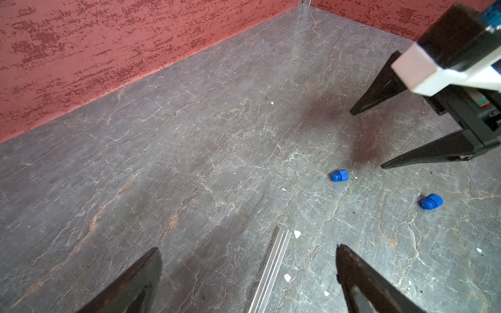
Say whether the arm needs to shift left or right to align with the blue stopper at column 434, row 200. Right.
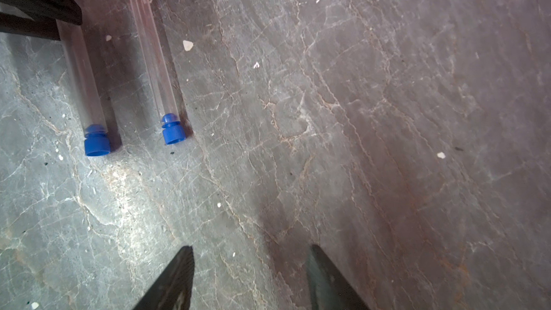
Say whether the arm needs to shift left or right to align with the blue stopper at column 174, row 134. Left.
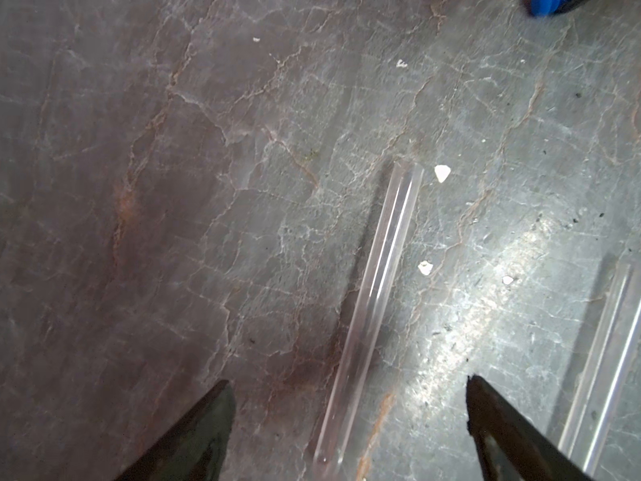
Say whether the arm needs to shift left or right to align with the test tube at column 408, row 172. Right.
